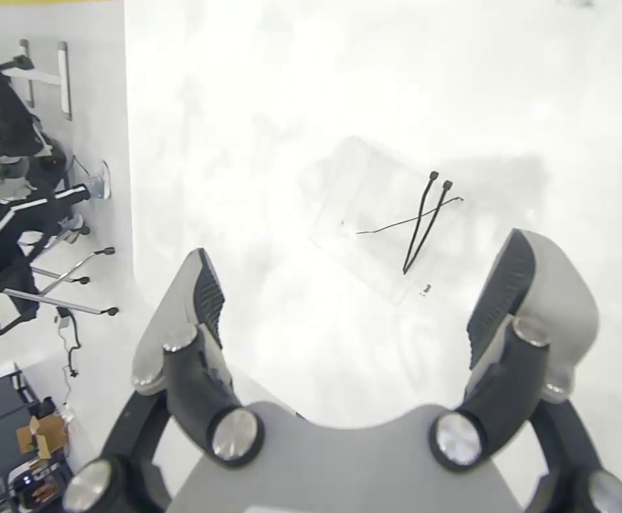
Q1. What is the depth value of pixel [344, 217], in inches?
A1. About 10.4 in.

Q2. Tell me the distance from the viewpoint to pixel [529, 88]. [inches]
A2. About 6.2 in.

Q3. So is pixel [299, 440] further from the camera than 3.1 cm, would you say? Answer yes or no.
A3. Yes.

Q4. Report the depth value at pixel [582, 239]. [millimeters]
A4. About 161 mm.

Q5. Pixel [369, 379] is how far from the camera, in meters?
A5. About 0.287 m.

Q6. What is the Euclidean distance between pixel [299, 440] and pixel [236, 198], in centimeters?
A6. About 31.5 cm.

